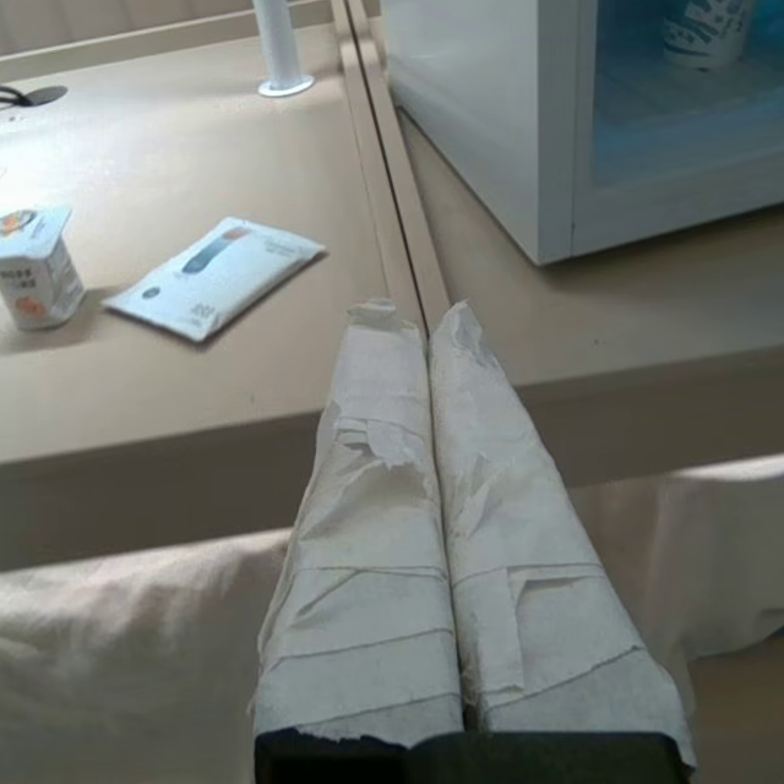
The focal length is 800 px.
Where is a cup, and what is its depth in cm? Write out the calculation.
Location: (696, 7)
Edge pixels: (663, 13), (752, 13)
Apparent span = 752 - 663 = 89 px
Physical span ≈ 5.6 cm
Depth = focal length * physical span / apparent span = 800 * 5.6 / 89 = 50.3 cm
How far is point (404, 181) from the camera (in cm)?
55.3
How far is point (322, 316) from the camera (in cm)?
49.0
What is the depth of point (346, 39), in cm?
80.1
